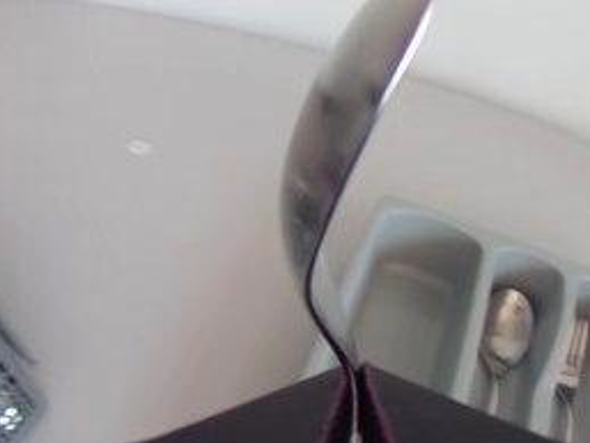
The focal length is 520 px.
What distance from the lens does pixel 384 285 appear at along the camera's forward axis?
392 mm

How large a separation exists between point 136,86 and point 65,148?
124 millimetres

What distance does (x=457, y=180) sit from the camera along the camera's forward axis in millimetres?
496

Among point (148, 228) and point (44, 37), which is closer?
point (148, 228)

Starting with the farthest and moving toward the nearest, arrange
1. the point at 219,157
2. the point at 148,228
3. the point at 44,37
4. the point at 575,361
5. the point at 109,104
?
the point at 44,37 → the point at 109,104 → the point at 219,157 → the point at 148,228 → the point at 575,361

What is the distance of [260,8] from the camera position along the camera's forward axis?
0.654 metres

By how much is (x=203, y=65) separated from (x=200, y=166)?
18.8 centimetres

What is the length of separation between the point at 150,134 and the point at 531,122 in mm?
444

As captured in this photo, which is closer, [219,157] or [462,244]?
[462,244]

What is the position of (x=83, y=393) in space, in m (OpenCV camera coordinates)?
(-0.144, 0.112, 0.316)

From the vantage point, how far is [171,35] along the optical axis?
657 mm

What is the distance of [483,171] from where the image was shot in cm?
51.0

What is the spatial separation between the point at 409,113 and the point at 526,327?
302 millimetres

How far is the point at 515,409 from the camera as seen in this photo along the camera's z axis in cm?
31.9

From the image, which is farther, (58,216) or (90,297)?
(58,216)

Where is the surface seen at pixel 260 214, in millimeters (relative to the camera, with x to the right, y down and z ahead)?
(-29, -6, 441)

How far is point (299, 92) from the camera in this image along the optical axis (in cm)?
57.7

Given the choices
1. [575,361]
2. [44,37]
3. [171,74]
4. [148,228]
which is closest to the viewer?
[575,361]

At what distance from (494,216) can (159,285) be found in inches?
11.97

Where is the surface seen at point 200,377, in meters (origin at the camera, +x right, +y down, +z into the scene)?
(-0.064, 0.103, 0.333)

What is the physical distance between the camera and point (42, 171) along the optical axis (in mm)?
458

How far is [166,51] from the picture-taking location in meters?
0.625

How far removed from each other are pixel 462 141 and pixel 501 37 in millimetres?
148
